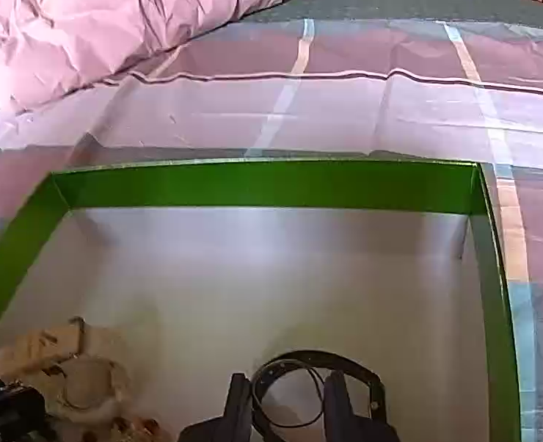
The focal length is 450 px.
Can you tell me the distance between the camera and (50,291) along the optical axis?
284 millimetres

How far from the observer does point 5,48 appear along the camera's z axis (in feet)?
1.834

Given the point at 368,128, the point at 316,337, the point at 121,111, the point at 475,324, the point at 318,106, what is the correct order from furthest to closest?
the point at 121,111 > the point at 318,106 > the point at 368,128 > the point at 316,337 > the point at 475,324

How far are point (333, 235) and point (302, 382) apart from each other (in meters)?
0.092

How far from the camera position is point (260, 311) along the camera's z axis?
0.256 metres

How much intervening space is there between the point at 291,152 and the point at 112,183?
0.525 ft

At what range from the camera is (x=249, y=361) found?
0.765ft

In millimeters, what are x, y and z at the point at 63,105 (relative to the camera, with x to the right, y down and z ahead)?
(-287, -166, 568)

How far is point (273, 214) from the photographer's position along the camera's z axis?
268mm

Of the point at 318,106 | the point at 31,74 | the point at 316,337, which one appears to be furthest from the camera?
the point at 31,74

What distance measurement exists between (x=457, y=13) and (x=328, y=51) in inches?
10.79

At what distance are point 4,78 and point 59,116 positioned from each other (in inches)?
5.17

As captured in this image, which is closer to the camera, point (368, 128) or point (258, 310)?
point (258, 310)

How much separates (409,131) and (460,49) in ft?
0.704

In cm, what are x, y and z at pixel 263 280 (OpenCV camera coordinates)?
(-0.5, 3.6, 27.2)

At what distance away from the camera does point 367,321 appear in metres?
0.239

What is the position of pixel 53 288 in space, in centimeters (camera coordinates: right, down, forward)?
(-15.2, 4.3, 28.8)

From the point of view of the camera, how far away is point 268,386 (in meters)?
0.214

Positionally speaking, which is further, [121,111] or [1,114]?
[1,114]

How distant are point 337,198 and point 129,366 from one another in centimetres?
14.9

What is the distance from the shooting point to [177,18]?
2.028 ft

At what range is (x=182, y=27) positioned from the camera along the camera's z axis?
63.1cm
